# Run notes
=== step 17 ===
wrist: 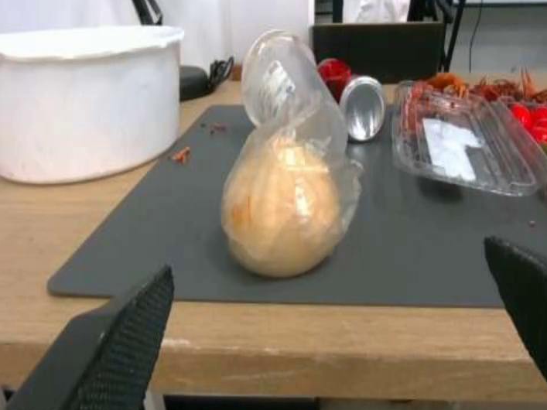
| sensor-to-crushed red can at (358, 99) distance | 408 mm |
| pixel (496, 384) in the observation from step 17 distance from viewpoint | 172 mm |
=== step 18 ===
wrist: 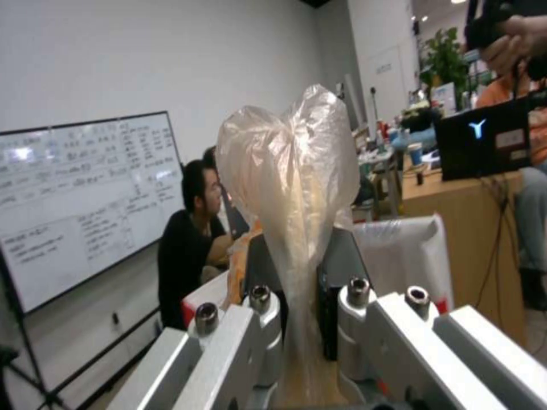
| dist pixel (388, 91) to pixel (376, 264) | 6019 mm |
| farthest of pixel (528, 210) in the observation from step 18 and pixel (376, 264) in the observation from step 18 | pixel (528, 210) in the observation from step 18 |
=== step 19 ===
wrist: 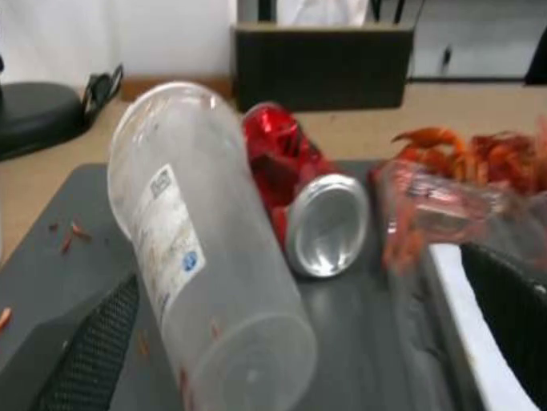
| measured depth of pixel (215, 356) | 142 mm |
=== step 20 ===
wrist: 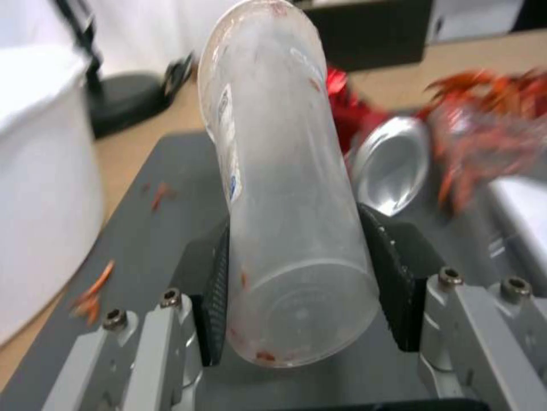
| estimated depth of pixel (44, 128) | 148 mm |
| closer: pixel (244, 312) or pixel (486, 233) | pixel (244, 312) |
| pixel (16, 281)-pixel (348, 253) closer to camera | pixel (348, 253) |
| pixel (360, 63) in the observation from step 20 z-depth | 431 mm |
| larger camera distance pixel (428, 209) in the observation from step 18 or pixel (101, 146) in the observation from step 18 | pixel (101, 146) in the observation from step 18 |
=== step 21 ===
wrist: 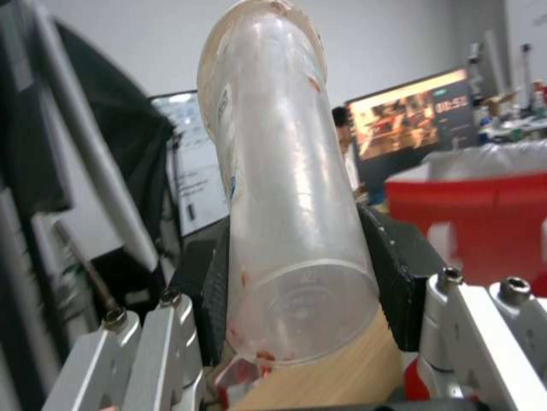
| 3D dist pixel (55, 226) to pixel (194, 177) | 1052 mm |
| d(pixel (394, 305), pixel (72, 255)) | 2532 mm |
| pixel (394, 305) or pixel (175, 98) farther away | pixel (175, 98) |
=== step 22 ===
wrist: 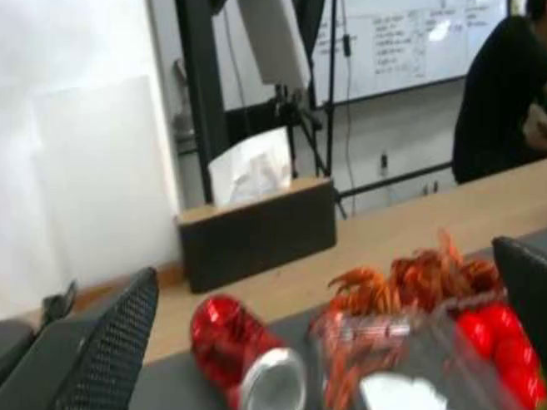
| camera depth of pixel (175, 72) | 2550 mm |
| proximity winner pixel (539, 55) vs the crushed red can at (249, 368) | the crushed red can at (249, 368) |
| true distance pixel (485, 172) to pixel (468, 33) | 1335 mm |
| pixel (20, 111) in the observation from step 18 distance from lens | 2023 mm |
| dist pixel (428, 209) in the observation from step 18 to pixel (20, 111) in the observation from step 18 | 2760 mm |
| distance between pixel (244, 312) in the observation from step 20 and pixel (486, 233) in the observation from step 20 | 155 mm |
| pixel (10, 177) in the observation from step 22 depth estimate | 561 mm |
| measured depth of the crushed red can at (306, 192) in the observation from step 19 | 231 mm |
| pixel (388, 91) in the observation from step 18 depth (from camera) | 5709 mm |
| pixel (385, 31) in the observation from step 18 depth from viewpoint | 5578 mm |
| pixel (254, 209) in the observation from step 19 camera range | 187 mm |
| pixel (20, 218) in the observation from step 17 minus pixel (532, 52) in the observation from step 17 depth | -2251 mm |
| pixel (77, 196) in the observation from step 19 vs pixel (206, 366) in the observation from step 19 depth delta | 191 mm |
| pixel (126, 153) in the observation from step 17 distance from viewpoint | 382 mm |
